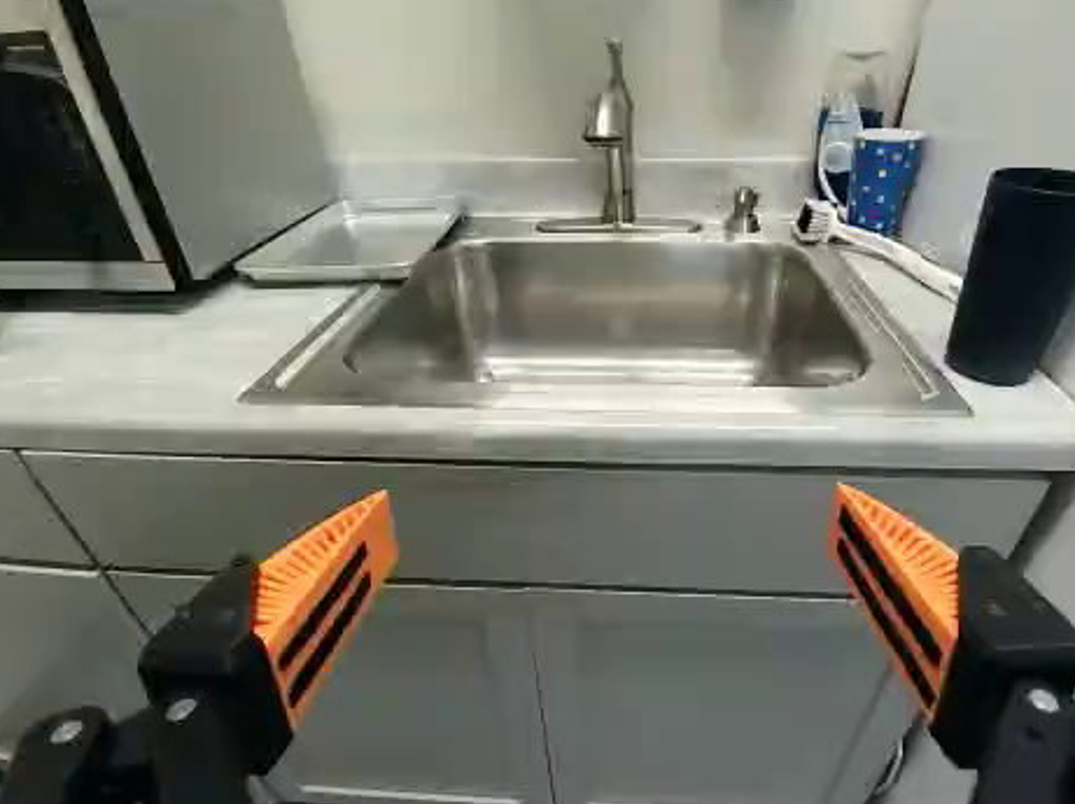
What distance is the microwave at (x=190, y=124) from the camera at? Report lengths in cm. 63 cm
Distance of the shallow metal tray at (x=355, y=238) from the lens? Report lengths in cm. 85 cm
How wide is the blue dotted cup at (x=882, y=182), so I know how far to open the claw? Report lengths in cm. 8 cm
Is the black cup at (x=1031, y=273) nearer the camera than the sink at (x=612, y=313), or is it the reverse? the black cup
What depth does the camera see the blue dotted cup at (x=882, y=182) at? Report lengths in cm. 76 cm
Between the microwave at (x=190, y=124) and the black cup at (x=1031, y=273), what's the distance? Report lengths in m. 0.86 m
